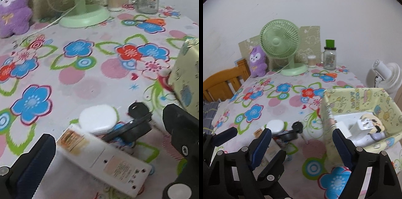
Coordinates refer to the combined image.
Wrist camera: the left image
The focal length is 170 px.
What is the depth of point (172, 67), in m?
0.337
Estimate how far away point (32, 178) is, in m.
0.073
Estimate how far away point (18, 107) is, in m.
0.262
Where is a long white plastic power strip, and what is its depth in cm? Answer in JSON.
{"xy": [104, 162], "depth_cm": 18.2}
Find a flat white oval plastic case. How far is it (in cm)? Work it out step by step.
Pixel: (99, 118)
Opposite edges: (79, 125), (117, 114)
Span in the image = √((117 − 79)² + (125 − 114)²) = 40 px
Real span ≈ 5.5 cm
Distance = focal length × real span / span in the image = 170 × 5.5 / 40 = 23.4 cm
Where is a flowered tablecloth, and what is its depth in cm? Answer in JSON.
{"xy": [71, 71], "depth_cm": 32.7}
